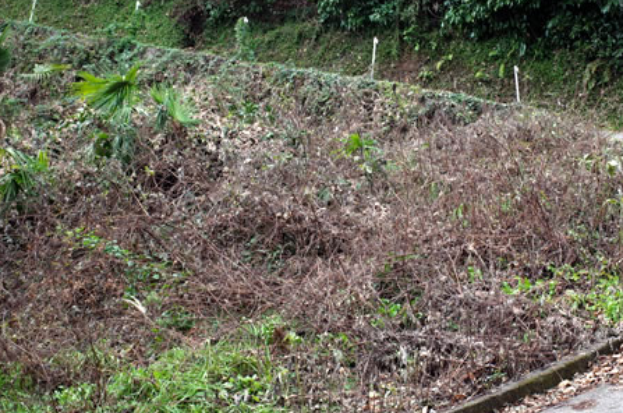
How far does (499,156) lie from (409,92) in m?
4.27

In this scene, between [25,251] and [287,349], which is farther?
[25,251]

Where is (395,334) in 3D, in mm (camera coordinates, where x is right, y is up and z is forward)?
(619, -933, 5726)

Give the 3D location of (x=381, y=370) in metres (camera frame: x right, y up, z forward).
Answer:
(0.49, -1.14, 5.48)

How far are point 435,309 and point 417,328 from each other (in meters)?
0.31

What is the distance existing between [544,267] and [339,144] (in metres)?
4.04

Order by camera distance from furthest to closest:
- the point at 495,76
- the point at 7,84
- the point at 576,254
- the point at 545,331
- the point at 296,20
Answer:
the point at 296,20 > the point at 495,76 > the point at 7,84 > the point at 576,254 > the point at 545,331

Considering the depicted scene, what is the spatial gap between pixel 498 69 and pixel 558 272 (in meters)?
13.4

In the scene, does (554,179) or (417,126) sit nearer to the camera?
(554,179)

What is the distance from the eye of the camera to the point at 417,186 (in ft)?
28.0

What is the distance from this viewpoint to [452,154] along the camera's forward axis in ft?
30.1

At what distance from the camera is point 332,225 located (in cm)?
807

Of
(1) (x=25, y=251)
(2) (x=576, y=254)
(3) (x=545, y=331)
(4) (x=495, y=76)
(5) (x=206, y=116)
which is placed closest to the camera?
(3) (x=545, y=331)

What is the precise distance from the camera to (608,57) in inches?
691

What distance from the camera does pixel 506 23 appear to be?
19.0 metres

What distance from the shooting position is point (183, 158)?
10.3 m

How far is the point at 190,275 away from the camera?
770 cm

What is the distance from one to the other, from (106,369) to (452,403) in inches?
103

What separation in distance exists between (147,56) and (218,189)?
8.54 meters

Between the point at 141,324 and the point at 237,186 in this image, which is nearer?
the point at 141,324

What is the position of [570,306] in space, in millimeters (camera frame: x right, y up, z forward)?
(2036, -785, 5995)

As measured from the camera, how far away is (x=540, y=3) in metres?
18.2

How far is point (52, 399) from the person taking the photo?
18.1 feet
